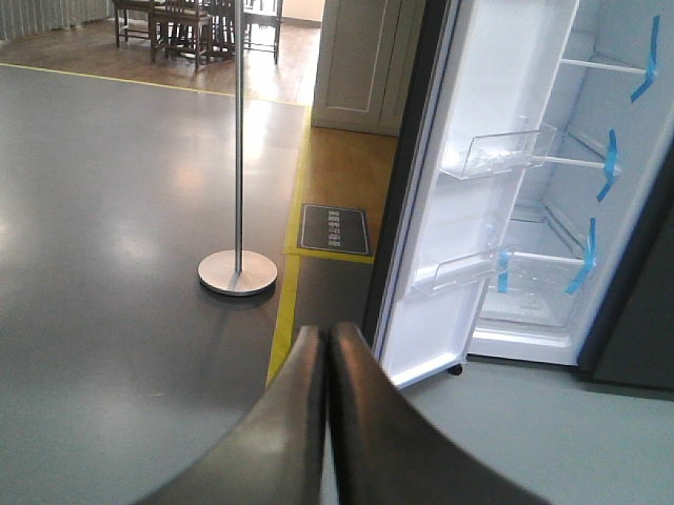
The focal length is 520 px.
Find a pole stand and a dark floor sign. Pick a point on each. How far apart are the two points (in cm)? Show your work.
Pole stand: at (218, 276), depth: about 177.1 cm
Dark floor sign: at (331, 228), depth: about 228.2 cm
Offset across the image: about 42.4 cm
Depth offset = 228.2 - 177.1 = 51.1 cm
Straight-line distance = sqrt(offset across the image^2 + depth offset^2) = sqrt(42.4^2 + 51.1^2) = 66.4 cm
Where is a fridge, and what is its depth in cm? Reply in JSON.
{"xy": [534, 142], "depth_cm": 110.2}
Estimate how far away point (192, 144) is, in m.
3.053
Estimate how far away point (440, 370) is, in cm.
141.5
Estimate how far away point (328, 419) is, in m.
0.105
